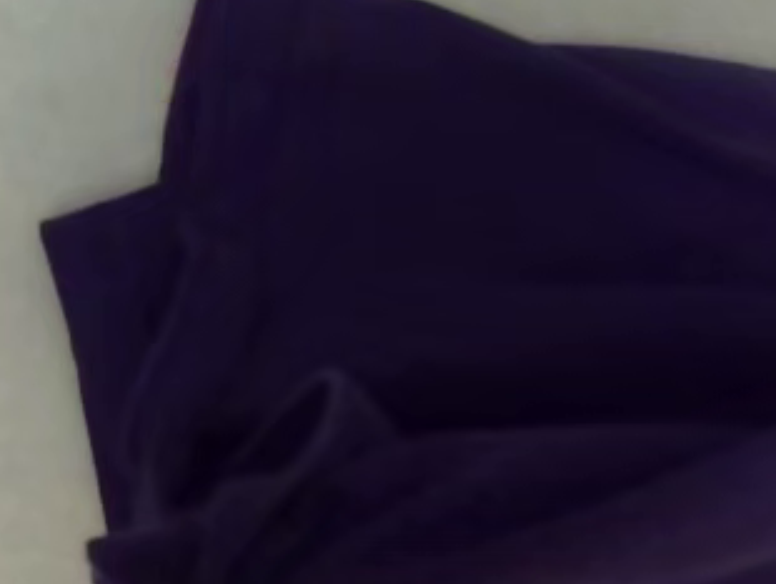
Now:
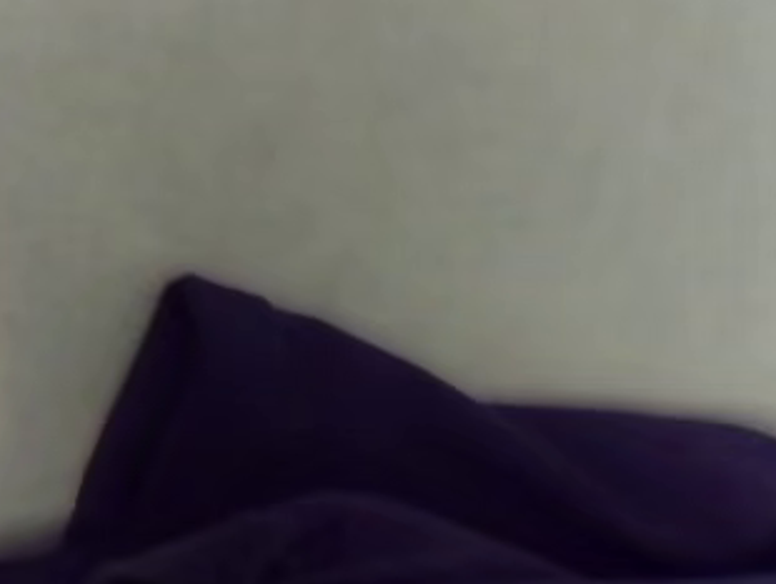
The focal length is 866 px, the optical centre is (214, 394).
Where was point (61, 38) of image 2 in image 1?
out of view
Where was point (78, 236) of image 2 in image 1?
out of view
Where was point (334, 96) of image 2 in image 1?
out of view
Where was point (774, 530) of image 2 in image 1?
out of view
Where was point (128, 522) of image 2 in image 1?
[207, 147]
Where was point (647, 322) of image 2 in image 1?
out of view
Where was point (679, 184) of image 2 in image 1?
out of view
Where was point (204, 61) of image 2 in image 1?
out of view
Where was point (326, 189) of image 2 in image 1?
out of view
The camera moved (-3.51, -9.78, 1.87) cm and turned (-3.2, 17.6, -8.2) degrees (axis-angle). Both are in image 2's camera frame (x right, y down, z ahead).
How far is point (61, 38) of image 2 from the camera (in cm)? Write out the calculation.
Match in image 1: out of view, so can't triangulate
Depth ≈ 14.6 cm
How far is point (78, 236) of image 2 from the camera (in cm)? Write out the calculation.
Match in image 1: out of view, so can't triangulate
Depth ≈ 15.8 cm
